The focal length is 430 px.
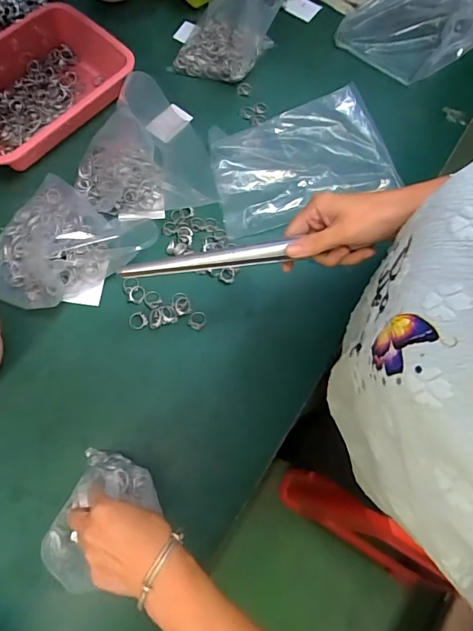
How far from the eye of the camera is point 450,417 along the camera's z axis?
228 millimetres

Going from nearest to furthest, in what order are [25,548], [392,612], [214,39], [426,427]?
[426,427]
[25,548]
[214,39]
[392,612]

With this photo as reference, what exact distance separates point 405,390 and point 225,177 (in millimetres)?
517

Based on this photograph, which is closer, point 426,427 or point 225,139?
point 426,427

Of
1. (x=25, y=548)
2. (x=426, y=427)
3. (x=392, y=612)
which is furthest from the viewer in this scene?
(x=392, y=612)

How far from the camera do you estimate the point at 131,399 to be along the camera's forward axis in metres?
0.611

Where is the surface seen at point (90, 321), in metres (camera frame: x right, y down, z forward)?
(-0.215, 0.005, 0.613)

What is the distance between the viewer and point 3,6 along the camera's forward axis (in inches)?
28.09

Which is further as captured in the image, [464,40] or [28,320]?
[464,40]

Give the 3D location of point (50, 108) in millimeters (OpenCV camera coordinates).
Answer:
(-341, -379, 701)

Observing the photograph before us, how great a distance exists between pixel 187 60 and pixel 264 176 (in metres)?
0.284

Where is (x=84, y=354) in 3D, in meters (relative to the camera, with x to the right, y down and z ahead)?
(-0.217, 0.050, 0.603)

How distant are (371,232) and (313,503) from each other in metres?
0.905

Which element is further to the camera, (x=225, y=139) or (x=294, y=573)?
(x=294, y=573)

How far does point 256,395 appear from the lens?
63.2 cm

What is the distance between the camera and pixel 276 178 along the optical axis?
2.288 ft

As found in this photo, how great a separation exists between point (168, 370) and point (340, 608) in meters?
0.947

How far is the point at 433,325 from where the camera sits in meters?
0.247

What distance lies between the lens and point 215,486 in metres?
0.604

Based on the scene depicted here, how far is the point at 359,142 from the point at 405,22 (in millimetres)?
316

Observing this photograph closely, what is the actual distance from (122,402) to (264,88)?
60.5cm

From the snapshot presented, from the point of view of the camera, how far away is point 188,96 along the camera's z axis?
728 millimetres

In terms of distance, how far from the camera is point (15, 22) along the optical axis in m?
0.716
